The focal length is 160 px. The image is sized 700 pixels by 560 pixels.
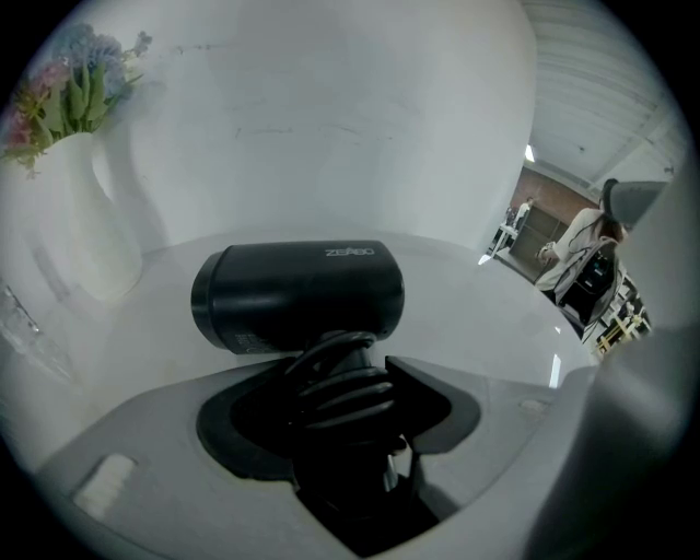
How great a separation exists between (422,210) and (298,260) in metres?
0.50

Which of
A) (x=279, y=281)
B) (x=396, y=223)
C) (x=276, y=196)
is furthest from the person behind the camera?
(x=396, y=223)

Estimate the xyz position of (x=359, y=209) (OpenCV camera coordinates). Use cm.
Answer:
(2.2, -15.8, 36.0)

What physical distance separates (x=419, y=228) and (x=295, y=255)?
1.699 feet

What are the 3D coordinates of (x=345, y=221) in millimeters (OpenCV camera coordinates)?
(-10, -129, 361)

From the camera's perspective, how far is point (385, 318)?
106 mm

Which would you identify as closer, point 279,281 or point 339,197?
point 279,281

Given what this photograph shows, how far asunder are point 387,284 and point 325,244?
5.1 cm

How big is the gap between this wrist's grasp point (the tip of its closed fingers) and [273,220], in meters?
0.27

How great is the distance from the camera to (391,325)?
0.358 ft

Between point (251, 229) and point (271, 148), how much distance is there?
0.462 feet

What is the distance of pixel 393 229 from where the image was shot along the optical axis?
1.492 ft

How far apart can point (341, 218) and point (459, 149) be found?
19.28 inches

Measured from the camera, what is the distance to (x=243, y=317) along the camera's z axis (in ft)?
0.30

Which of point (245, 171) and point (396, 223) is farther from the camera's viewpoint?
point (396, 223)

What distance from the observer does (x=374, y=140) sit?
11.00 inches

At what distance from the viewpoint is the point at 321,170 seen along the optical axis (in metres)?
0.27

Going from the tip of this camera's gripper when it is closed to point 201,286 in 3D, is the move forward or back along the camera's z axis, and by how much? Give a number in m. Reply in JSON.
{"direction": "back", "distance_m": 0.024}

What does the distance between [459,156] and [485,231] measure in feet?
2.70

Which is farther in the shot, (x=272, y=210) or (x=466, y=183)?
(x=466, y=183)

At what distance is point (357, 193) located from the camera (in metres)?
0.33

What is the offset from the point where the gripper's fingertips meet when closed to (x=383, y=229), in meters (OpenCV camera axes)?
(0.084, -0.188, 0.325)

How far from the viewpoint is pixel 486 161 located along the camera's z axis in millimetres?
522

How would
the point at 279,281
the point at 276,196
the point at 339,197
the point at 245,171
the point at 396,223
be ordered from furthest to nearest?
the point at 396,223 > the point at 339,197 > the point at 276,196 > the point at 245,171 > the point at 279,281

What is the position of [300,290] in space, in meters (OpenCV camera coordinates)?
(-0.030, 0.007, 0.097)

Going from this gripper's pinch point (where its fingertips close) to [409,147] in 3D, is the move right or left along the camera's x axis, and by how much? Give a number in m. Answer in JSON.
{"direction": "right", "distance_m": 0.137}

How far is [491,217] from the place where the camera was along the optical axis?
914mm
